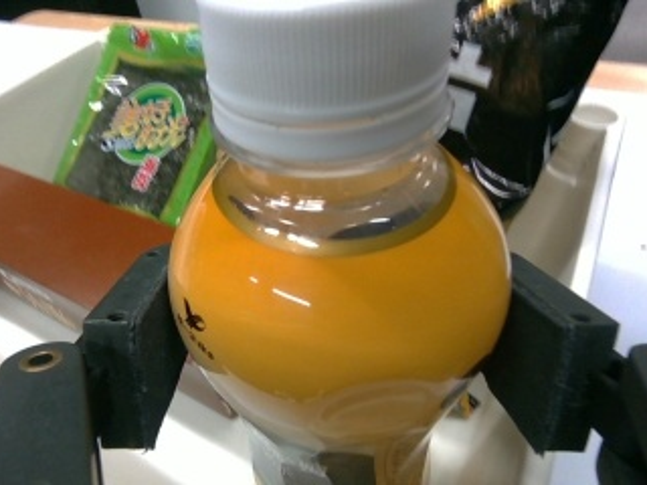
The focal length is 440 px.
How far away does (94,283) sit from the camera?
0.167 meters

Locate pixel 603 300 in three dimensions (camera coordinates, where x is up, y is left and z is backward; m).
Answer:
(-0.027, -0.128, -0.212)

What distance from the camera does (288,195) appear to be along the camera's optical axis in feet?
0.204

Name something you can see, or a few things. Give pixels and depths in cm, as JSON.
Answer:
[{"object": "brown box", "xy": [43, 237], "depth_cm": 18.5}, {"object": "green snack packet", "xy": [142, 132], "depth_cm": 24.4}]

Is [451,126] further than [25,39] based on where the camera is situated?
No

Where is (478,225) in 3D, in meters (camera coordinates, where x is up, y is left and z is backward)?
(0.003, -0.024, -0.071)

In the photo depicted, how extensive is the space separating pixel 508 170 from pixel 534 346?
2.47 inches

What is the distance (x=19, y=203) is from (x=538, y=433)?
0.228 metres

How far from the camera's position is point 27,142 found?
9.76 inches

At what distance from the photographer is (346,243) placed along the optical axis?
0.202 feet

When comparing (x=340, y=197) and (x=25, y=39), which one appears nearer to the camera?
(x=340, y=197)

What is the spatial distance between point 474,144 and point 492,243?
6.4 cm

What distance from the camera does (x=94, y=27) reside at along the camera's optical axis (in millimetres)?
514

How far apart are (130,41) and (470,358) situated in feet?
0.890

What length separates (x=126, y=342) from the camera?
0.067 metres

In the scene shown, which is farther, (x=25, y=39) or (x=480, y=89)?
(x=25, y=39)

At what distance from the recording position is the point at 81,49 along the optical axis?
0.264m

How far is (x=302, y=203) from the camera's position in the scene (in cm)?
6.2
